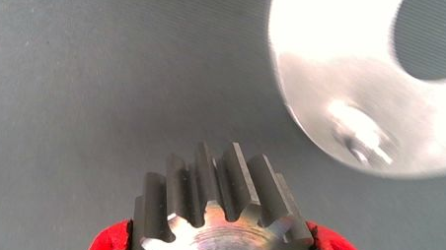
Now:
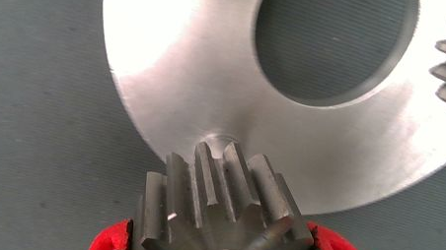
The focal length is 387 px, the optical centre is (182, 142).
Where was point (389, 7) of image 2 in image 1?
out of view
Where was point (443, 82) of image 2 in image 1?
out of view
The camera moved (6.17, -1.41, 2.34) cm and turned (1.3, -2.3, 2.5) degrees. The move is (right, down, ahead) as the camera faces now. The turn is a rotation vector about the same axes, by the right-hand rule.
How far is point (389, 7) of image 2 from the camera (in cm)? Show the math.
In image 1: out of view, so can't triangulate
Estimated depth ≈ 12.5 cm
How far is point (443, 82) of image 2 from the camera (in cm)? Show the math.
In image 1: out of view, so can't triangulate
Estimated depth ≈ 12.9 cm
